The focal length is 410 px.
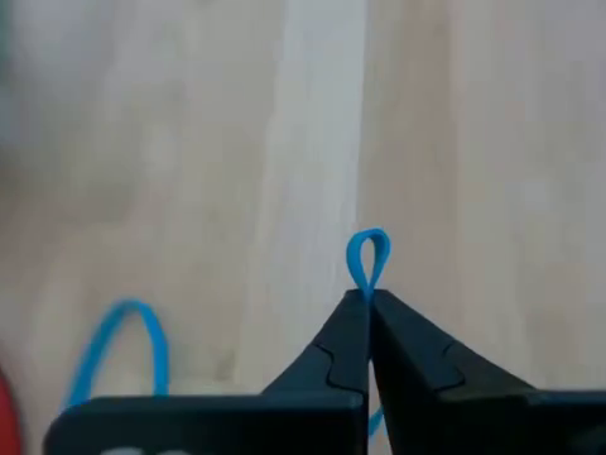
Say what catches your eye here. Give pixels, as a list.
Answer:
- blue band (369, 258)

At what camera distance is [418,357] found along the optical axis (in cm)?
6.7

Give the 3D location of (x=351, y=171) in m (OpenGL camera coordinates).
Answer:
(0.023, 0.026, -0.191)

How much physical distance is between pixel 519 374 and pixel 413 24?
18.2 cm

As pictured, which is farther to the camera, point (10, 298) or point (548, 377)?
point (10, 298)

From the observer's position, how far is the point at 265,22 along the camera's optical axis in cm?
22.7

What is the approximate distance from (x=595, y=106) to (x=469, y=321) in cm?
12.8

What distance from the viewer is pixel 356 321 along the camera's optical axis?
8.4cm

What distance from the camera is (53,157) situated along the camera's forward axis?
0.677 ft

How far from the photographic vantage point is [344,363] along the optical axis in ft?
0.217

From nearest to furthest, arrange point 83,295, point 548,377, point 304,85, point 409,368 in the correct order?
point 409,368
point 548,377
point 83,295
point 304,85

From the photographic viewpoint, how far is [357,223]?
18.2 cm

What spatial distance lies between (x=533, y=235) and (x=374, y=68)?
4.47 inches

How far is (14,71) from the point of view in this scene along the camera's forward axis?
227 mm

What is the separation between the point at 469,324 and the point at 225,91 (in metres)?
0.161

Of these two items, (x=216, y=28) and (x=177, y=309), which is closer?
(x=177, y=309)

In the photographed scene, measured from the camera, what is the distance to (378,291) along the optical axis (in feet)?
0.347

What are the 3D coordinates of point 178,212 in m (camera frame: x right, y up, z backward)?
(-0.057, 0.007, -0.191)
